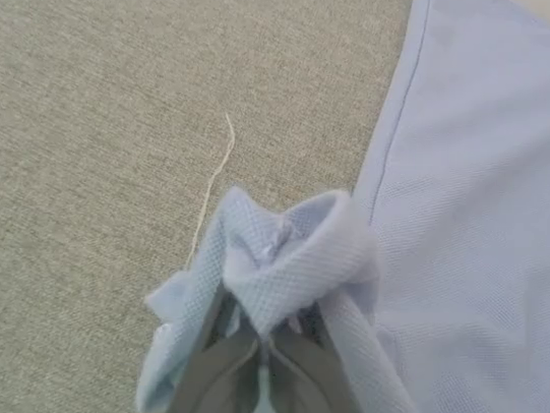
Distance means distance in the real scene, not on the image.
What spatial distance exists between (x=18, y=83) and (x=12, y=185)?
4.4 centimetres

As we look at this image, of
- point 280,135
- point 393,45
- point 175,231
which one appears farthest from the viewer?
point 393,45

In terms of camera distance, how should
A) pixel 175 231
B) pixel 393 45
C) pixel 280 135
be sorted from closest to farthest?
pixel 175 231
pixel 280 135
pixel 393 45

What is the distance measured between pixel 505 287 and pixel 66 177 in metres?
0.168

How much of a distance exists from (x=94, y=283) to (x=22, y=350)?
0.027m

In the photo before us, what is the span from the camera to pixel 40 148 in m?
0.175

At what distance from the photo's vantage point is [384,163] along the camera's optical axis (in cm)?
20.9

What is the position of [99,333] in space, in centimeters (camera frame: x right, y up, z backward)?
(-5.4, -3.9, -15.4)

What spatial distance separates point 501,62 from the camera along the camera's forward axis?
273mm

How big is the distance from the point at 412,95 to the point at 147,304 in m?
0.158

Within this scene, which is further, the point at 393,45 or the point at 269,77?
the point at 393,45

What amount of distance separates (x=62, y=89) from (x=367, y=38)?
0.508ft

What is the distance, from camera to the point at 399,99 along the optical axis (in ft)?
0.774

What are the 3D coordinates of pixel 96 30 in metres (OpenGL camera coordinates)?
(-0.076, 0.075, -0.211)

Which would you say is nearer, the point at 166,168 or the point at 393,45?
the point at 166,168

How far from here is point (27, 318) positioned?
15.0 centimetres

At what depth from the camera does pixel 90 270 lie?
0.527ft

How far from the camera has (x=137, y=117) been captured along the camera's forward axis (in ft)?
0.631

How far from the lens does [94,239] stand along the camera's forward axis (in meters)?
0.165

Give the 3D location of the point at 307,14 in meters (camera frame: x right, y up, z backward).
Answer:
(0.017, 0.100, -0.259)

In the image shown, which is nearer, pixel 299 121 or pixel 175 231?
pixel 175 231

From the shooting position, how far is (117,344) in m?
0.154

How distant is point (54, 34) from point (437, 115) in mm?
172
